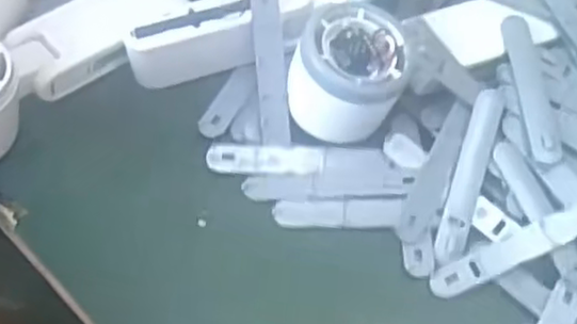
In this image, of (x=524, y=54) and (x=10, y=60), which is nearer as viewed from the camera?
(x=10, y=60)

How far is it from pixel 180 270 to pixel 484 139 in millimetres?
168

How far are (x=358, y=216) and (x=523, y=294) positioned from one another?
87 mm

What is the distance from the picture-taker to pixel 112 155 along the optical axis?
1.326 feet

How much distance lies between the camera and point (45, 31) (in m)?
0.409

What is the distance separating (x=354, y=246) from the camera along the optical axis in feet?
1.256

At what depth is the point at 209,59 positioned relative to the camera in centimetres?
41.0

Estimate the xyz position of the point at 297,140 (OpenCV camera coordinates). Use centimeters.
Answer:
(0.5, -1.2, 40.9)

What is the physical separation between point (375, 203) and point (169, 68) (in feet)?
0.430

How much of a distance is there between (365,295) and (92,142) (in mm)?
164

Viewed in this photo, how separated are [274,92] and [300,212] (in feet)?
0.217

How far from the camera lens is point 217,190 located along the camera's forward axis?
1.301 ft

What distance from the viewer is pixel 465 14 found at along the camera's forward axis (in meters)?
0.427

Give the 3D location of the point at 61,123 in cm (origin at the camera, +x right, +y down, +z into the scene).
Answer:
(-12.1, -2.1, 40.8)

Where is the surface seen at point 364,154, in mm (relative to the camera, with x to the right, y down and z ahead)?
(40, -4, 406)

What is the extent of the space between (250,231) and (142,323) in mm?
69

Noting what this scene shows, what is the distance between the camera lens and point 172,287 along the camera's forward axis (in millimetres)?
371

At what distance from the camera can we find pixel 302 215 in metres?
0.390

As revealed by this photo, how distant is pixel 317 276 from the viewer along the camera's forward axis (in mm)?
377

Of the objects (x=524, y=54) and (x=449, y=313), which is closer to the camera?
(x=449, y=313)
